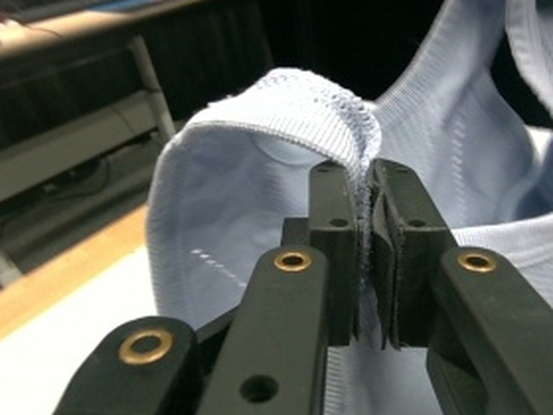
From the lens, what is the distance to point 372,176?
10.7 cm

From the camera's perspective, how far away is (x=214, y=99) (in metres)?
2.46

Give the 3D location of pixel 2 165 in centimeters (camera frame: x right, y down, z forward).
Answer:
(-88.6, -13.8, 151.2)

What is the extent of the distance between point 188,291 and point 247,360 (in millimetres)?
111

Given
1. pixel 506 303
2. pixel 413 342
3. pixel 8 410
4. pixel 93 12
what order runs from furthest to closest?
1. pixel 93 12
2. pixel 8 410
3. pixel 413 342
4. pixel 506 303

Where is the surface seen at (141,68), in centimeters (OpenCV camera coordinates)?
(-49.8, -52.0, 167.4)

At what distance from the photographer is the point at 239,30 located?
242.4 centimetres

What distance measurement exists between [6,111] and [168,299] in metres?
1.81

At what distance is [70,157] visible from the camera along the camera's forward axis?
1655mm

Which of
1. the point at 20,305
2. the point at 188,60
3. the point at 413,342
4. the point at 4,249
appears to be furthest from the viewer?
the point at 188,60

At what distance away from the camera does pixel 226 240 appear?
0.16 meters

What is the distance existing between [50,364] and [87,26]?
987 millimetres

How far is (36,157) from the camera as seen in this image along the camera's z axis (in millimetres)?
1577

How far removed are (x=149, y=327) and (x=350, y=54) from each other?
56.04 inches

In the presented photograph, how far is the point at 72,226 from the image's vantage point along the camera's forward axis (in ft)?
5.88

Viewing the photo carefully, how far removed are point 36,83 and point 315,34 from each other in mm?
1081

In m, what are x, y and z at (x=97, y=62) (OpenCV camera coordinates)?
(-0.718, -0.591, 1.842)

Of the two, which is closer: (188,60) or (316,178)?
(316,178)

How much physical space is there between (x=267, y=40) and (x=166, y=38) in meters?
0.83

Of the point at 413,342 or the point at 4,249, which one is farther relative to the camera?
the point at 4,249

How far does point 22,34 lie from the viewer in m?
1.11

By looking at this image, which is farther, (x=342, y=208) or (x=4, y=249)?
(x=4, y=249)

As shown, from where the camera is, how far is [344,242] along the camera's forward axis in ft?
0.27
